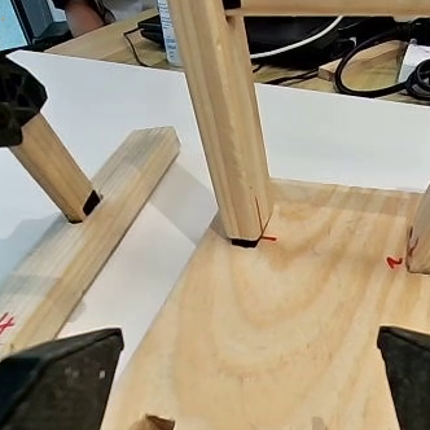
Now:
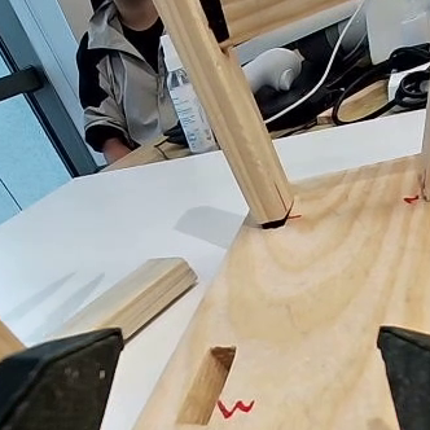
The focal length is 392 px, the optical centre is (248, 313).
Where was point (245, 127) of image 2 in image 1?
[236, 130]
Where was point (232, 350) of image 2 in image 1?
[170, 424]
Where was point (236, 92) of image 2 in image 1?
[234, 83]
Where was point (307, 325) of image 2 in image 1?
[256, 415]
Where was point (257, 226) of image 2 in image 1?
[225, 237]
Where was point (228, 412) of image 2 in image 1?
out of view
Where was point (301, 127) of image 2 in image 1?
[298, 74]
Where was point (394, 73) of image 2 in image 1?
[413, 43]
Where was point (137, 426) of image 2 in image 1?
out of view
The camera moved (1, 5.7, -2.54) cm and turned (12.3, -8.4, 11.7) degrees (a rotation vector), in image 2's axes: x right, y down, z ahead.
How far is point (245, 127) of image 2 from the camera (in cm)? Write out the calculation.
In image 1: (236, 130)
Lens distortion: small
With the camera's turn undone = (236, 130) rotated by (-12.3, 8.4, -11.7) degrees = (266, 224)
Parallax in y = 224 - 127 = 97 px
Pixels from centre = 224 - 313 = -89 px
Depth = (focal length * move down - pixels from centre * move ahead) / parallax = (392 * 5.7 - (-89) * (-2.54)) / 97 = (2234.4 - 226.06) / 97 = 2008.34 / 97 = 20.7 cm
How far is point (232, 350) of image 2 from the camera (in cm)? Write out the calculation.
In image 1: (170, 424)
Lens distortion: small
With the camera's turn undone = (170, 424) rotated by (-12.3, 8.4, -11.7) degrees = (259, 529)
Parallax in y = 529 - 350 = 179 px
Pixels from centre = 529 - 313 = 216 px
Depth = (focal length * move down - pixels from centre * move ahead) / parallax = (392 * 5.7 - 216 * (-2.54)) / 179 = (2234.4 - (-548.64)) / 179 = 2783.04 / 179 = 15.5 cm
